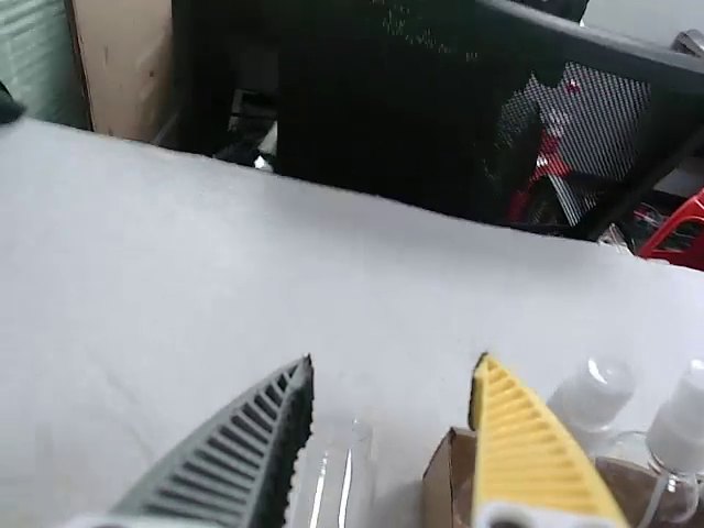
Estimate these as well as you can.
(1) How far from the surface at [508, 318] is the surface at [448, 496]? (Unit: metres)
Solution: Roughly 0.180 meters in a straight line.
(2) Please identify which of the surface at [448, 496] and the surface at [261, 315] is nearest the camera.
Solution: The surface at [448, 496] is closest.
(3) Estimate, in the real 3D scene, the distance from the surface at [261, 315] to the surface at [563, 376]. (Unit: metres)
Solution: Looks like 0.219 meters.
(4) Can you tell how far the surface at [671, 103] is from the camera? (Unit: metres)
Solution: That's 0.457 meters.
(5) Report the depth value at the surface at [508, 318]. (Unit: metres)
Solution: Around 0.390 meters.
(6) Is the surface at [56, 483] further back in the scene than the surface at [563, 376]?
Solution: no
